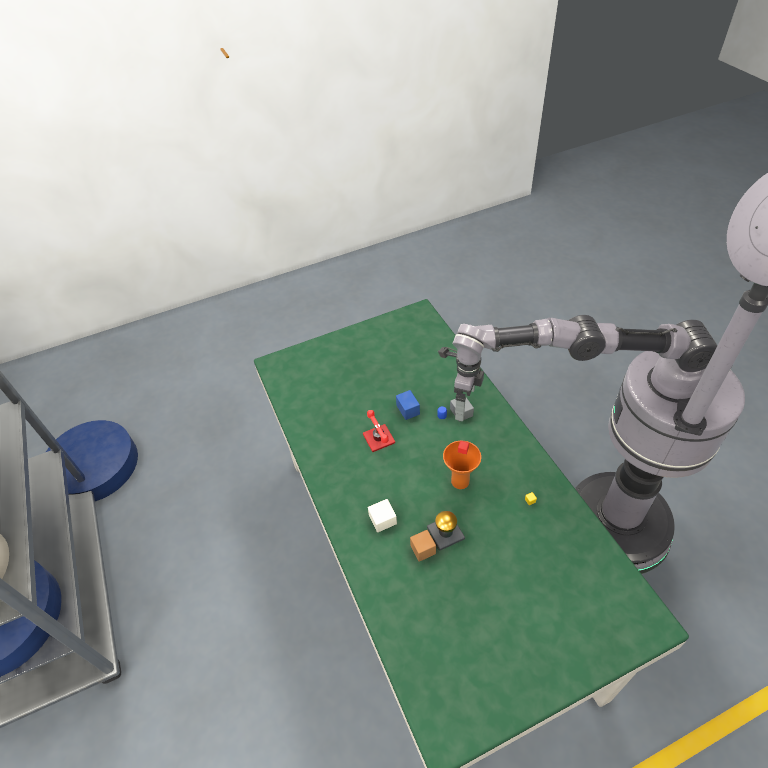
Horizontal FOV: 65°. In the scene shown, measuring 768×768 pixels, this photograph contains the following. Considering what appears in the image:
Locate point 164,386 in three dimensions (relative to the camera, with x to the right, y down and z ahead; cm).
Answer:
(-124.8, 1.4, 341.2)

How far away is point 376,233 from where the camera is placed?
412.0 centimetres

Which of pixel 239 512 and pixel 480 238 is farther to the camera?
pixel 480 238

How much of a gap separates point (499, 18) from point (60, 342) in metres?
3.231

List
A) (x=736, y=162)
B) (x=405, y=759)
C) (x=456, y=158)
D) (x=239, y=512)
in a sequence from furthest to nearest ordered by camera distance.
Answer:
(x=736, y=162), (x=456, y=158), (x=239, y=512), (x=405, y=759)

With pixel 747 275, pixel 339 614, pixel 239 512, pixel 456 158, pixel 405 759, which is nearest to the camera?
pixel 747 275

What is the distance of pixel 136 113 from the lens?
2.987m

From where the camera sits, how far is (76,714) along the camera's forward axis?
2315mm

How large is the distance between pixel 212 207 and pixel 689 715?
334.4 centimetres

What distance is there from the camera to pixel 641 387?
1844 millimetres

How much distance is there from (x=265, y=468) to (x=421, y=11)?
2.564m

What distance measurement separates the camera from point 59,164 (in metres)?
2.999

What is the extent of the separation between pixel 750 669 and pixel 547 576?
1.153m

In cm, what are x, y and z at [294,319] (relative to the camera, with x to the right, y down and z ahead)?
(-55.5, -40.0, 371.8)

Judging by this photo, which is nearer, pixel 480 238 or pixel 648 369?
pixel 648 369

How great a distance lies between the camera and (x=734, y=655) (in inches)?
91.24

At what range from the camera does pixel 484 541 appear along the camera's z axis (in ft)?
6.143

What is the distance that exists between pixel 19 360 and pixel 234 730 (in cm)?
257.8

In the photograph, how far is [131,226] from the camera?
11.052 ft

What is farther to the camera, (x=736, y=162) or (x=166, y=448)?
(x=736, y=162)

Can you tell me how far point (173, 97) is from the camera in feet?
9.866

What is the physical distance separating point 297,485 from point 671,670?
175.6 cm

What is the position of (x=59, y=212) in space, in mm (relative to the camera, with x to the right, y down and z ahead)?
(-1707, -902, 3156)
